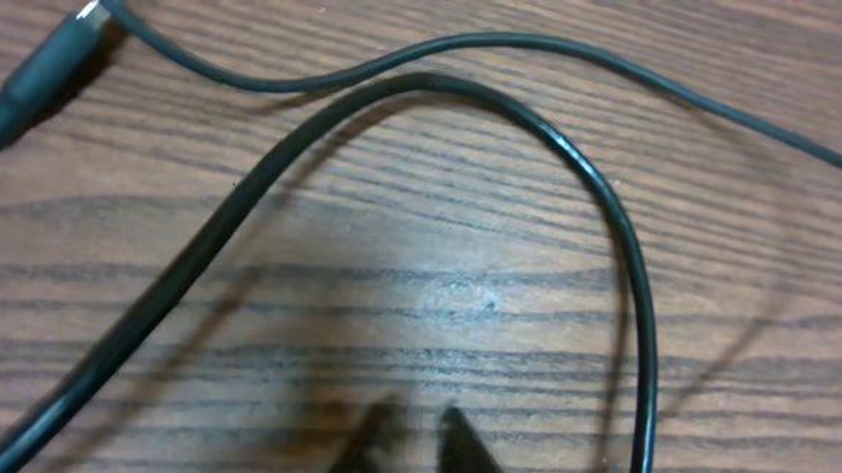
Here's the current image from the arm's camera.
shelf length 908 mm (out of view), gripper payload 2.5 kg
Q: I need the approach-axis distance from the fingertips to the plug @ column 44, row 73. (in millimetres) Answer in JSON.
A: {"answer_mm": 54}
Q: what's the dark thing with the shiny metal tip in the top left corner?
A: It looks like a cable connector with a thin cord next to its metal tip.
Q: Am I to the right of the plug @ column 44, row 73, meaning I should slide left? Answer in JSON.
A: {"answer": true}
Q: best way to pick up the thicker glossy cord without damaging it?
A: grip it gently, avoid sharp bends
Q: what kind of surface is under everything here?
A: brown wood-grain surface
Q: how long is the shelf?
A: 908 mm
